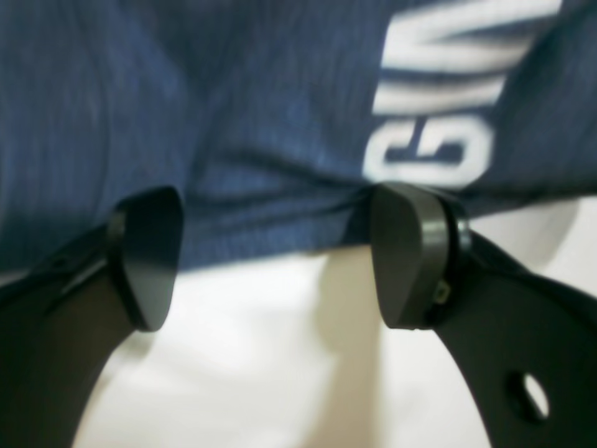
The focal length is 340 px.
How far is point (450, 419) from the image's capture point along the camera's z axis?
12.2 cm

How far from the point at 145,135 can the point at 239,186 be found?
33mm

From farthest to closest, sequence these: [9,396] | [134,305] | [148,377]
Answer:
[148,377]
[134,305]
[9,396]

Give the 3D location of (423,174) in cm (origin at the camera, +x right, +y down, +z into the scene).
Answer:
(3.9, -1.5, 10.8)

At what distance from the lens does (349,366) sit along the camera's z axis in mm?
123

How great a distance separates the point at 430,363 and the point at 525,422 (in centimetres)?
6.0

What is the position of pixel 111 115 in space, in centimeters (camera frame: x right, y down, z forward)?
(-5.7, -3.3, 10.0)

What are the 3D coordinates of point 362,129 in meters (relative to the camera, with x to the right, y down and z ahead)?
(0.019, -0.028, 0.102)

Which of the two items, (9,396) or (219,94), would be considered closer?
(9,396)

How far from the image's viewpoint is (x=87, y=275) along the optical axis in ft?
0.225

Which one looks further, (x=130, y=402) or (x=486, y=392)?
(x=130, y=402)

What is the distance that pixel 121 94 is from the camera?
9.8cm

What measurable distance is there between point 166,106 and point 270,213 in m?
0.044

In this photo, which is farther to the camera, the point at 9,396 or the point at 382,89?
the point at 382,89

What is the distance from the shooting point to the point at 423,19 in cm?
10.4

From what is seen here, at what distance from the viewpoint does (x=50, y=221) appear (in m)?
0.104

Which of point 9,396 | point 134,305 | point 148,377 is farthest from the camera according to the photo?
point 148,377

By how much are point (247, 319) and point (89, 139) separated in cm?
7.9

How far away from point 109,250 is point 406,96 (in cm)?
9.6

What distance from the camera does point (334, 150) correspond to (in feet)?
0.332

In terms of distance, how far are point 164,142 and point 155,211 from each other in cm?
2.7

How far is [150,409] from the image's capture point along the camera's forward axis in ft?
0.408

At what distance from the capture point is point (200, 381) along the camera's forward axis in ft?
0.406
